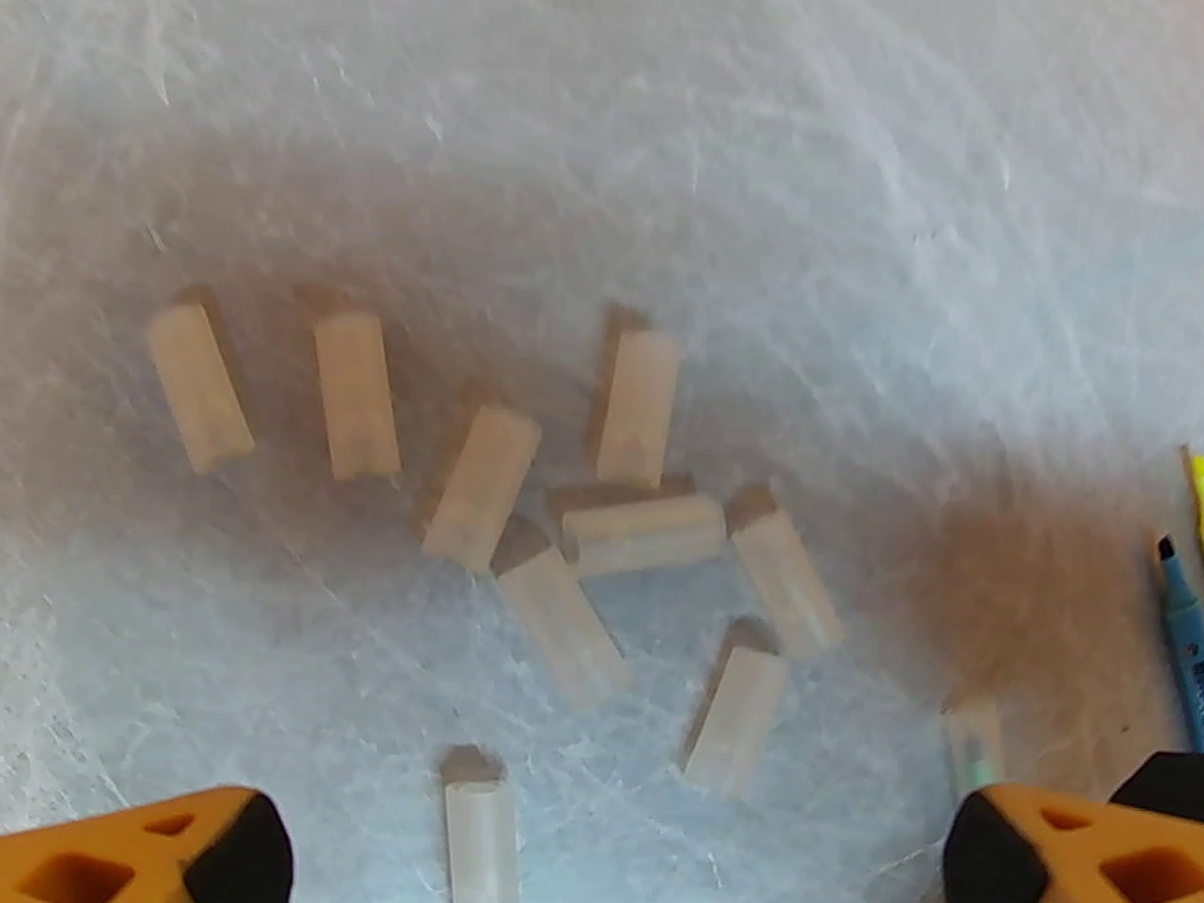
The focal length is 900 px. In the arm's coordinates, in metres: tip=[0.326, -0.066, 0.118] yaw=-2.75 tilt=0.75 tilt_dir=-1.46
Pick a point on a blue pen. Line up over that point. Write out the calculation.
Blue pen: at (1183, 621)
Going straight down, the gripper lands at: (428, 702)
Offset right in the picture ≈ 0.247 m
Offset up in the picture ≈ 0.003 m
Picture right, in the arm's axes = (cos(yaw), sin(yaw)) = (cos(-2.75), sin(-2.75)) = (-0.924, -0.382)
Picture up, in the arm's axes = (-sin(yaw), cos(yaw)) = (0.382, -0.924)
Move = offset right × picture right + offset up × picture up = 0.247 × (-0.924, -0.382) + 0.003 × (0.382, -0.924) = (-0.227, -0.097) m
Target = tip + move = (0.326, -0.066) + (-0.227, -0.097) = (0.099, -0.163) m
Distance to move = √((-0.227)² + (-0.097)²) = 0.247 m
Lined up before moving (within 0.02 m)? 0.247 ≥ 0.02, so no
